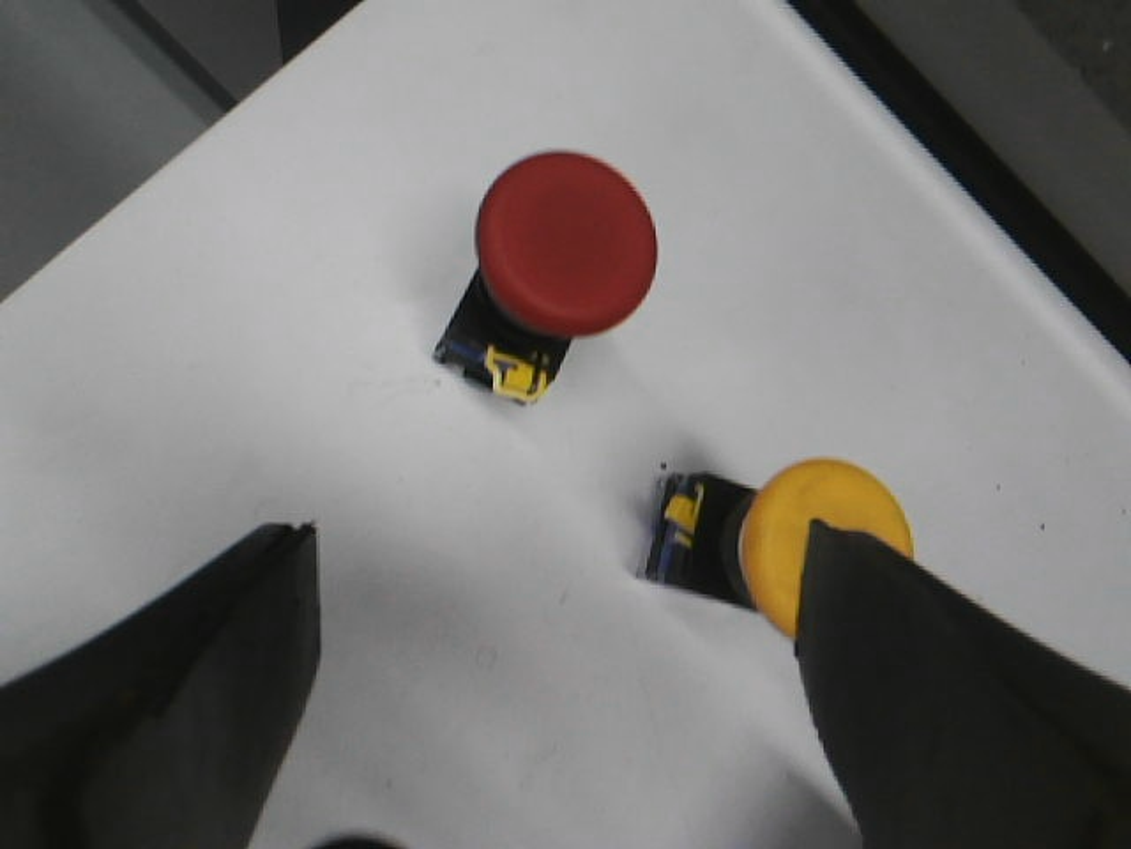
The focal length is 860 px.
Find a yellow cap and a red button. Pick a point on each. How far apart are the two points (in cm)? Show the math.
Yellow cap: at (838, 494), depth ≈ 18.2 cm
Red button: at (562, 230), depth ≈ 17.5 cm
Difference across the image ≈ 7.9 cm
Depth difference = 18.2 − 17.5 = 0.7 cm
Total distance = √(difference across the image² + depth difference²) = √(7.9² + 0.7²) = 7.9 cm
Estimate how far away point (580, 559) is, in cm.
24.3
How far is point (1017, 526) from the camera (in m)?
0.280
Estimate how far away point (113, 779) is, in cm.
6.6
